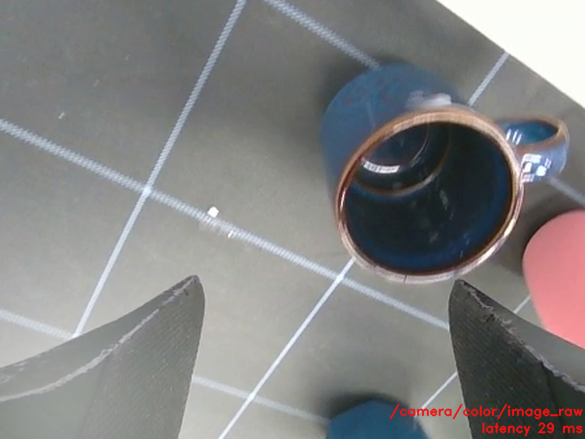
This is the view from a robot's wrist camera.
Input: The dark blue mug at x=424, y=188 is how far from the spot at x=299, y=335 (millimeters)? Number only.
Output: 122
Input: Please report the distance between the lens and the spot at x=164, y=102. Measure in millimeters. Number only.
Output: 228
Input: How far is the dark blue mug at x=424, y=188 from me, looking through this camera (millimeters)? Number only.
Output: 223
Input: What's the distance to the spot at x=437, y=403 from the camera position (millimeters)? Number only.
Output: 332
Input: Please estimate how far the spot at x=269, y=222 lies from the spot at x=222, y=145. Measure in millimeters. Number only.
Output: 46
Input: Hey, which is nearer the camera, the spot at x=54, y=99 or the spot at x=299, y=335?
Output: spot at x=54, y=99
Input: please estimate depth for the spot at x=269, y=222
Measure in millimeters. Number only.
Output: 259
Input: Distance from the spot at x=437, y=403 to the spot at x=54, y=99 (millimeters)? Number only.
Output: 285
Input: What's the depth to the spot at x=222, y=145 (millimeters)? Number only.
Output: 239
